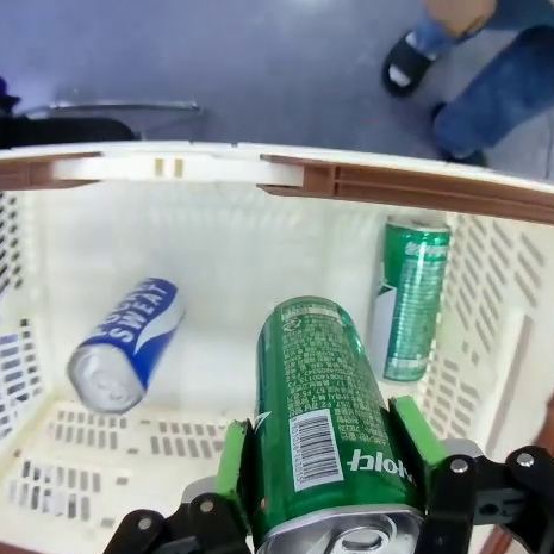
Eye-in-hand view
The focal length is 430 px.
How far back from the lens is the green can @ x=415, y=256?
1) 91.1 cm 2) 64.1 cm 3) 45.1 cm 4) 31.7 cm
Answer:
4
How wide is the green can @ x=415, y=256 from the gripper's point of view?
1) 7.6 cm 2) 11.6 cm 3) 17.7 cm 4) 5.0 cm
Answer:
4
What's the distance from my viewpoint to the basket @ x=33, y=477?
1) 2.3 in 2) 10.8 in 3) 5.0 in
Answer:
2
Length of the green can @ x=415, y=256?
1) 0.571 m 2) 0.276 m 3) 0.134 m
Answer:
3
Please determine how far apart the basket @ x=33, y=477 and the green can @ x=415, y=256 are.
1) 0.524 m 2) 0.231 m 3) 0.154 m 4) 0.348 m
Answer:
4
